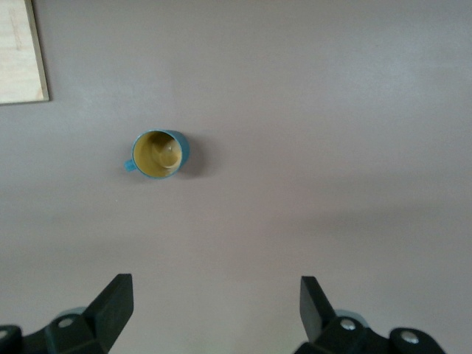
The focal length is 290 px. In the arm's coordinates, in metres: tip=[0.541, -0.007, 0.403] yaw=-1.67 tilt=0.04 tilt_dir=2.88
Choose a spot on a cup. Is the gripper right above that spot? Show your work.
Cup: pixel (161, 151)
Where the gripper would land: (231, 176)
Error right in the image: about -0.137 m
Error up in the image: about 0.051 m
Image right, in the arm's axes = (cos(yaw), sin(yaw)) = (cos(-1.67), sin(-1.67)) = (-0.099, -0.995)
Image up, in the arm's axes = (-sin(yaw), cos(yaw)) = (0.995, -0.099)
Move = error right * image right + error up * image up = -0.137 * (-0.099, -0.995) + 0.051 * (0.995, -0.099) = (0.064, 0.131) m
Target = tip + move = (0.541, -0.007) + (0.064, 0.131) = (0.605, 0.124) m
Length of the move = sqrt(0.064^2 + 0.131^2) = 0.146 m
Lined up (within 0.02 m)? 0.146 >= 0.02, so no
